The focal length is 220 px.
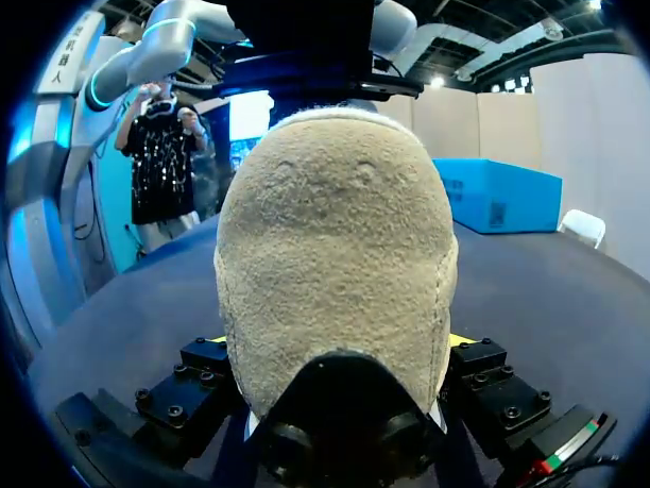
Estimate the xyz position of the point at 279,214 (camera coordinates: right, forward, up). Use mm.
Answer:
(-11, 54, 7)

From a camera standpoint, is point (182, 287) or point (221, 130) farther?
point (221, 130)

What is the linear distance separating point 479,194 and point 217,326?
0.44m

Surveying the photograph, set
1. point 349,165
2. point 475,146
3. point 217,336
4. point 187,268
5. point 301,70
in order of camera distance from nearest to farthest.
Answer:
point 349,165 → point 301,70 → point 217,336 → point 187,268 → point 475,146

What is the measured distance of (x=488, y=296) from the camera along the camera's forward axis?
0.556 ft

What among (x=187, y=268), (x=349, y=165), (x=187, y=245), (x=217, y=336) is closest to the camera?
(x=349, y=165)

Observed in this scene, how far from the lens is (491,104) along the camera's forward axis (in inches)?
61.66

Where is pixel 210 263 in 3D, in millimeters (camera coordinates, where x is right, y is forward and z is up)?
(-164, 290, -26)

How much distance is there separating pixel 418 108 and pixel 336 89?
2436mm

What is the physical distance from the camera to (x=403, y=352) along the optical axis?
0.159 feet

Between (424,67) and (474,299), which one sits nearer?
(474,299)

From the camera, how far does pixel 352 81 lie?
0.337 feet

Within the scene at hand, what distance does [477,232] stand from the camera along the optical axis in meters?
0.35

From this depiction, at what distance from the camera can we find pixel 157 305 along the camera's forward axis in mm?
184

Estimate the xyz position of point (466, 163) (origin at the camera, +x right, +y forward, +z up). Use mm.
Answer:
(281, 362, 165)

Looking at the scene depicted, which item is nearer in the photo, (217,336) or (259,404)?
(259,404)

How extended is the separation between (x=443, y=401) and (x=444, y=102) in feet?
8.86

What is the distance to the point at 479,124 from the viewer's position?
1.86 meters

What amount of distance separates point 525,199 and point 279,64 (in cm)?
48.5

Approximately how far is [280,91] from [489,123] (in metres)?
2.74

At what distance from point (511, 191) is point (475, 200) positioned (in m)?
0.08

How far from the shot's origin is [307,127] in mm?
52

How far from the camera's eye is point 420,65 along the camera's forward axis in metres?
2.54
